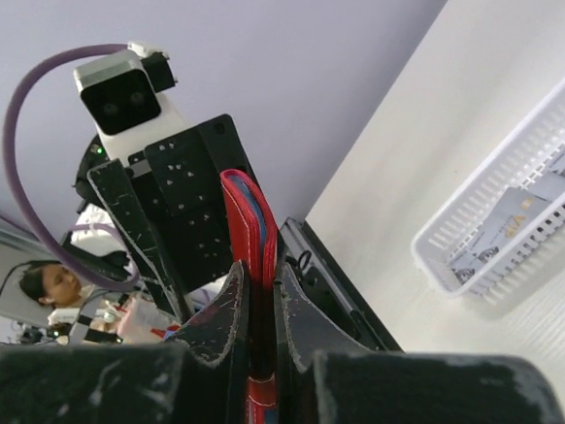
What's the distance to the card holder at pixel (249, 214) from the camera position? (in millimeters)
125 mm

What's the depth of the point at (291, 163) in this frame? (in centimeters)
84.9 cm

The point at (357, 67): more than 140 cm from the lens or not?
no

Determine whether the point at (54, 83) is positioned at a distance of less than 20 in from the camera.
no

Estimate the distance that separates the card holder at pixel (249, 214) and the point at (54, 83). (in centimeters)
72.7 cm

